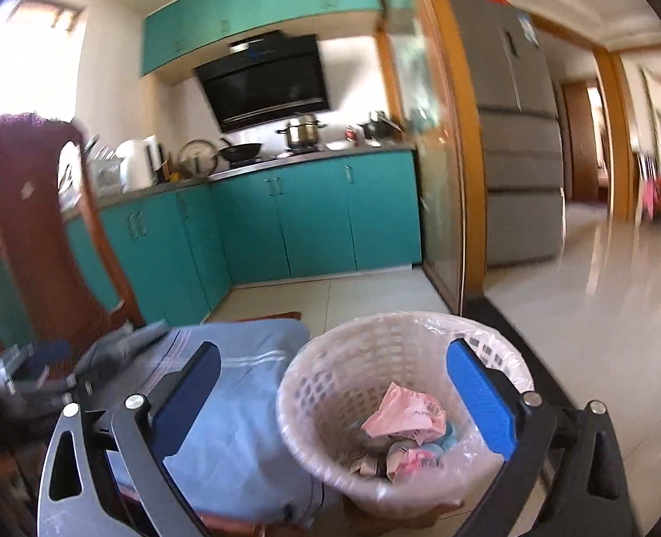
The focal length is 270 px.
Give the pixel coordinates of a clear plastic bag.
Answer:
(513, 377)

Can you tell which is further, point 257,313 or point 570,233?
point 570,233

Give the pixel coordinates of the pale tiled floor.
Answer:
(606,314)

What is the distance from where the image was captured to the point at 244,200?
5.138ft

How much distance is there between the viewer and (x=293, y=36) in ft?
4.660

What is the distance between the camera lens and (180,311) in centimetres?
117.4

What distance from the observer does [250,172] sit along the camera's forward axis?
1506 mm

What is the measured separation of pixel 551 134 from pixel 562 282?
936 millimetres

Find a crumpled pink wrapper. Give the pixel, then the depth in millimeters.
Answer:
(406, 414), 342 millimeters

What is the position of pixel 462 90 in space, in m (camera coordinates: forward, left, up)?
(0.899, -0.571, 0.774)

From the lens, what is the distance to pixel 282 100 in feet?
5.508

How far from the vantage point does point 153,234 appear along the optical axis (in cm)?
101.2

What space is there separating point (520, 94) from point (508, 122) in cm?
24.0

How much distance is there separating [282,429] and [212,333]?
0.316m

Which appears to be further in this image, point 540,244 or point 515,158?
point 540,244

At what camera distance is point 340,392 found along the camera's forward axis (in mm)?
357

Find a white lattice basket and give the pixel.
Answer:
(322, 425)

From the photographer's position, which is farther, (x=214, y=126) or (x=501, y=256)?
(x=214, y=126)

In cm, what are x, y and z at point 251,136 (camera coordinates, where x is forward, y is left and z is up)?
(182.9, 59.9, 99.3)

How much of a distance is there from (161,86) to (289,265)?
1833 mm

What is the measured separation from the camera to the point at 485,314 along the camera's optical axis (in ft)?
3.468
